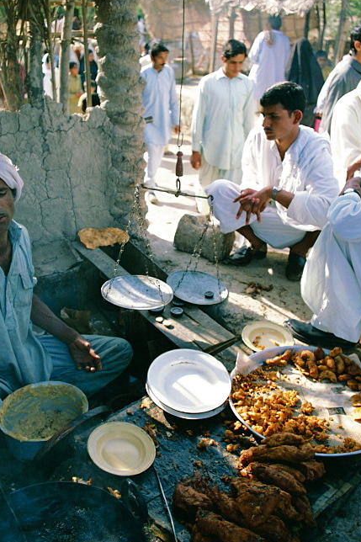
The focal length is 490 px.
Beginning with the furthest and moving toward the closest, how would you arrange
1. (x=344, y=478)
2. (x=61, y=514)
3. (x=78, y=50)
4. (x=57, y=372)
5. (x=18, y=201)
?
1. (x=78, y=50)
2. (x=18, y=201)
3. (x=57, y=372)
4. (x=344, y=478)
5. (x=61, y=514)

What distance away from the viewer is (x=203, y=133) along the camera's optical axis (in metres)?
6.78

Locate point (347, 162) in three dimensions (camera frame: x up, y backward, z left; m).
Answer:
(1.20, -5.55, -1.84)

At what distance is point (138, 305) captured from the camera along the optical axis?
3763mm

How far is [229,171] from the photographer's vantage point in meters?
6.85

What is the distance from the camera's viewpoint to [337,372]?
3.37 metres

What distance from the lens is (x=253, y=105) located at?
6706 millimetres

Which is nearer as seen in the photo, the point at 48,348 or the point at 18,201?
the point at 48,348

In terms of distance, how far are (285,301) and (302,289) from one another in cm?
79

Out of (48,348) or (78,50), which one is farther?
(78,50)

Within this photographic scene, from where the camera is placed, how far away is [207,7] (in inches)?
788

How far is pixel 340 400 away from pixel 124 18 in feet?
12.9

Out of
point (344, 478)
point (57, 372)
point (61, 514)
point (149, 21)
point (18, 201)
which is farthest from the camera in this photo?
point (149, 21)

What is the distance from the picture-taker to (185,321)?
3.99 m

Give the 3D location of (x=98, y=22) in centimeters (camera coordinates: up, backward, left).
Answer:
(247, -478, 81)

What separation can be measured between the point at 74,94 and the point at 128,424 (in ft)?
38.4

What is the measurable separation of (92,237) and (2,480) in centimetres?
267

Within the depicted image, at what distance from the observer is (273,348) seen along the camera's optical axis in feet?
11.5

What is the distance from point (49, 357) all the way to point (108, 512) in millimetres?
1454

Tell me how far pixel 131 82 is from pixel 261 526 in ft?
13.8

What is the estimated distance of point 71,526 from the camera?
2.22 metres

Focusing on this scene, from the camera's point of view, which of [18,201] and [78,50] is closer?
[18,201]

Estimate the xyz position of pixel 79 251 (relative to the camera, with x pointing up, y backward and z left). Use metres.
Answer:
(0.20, -4.91, 1.03)
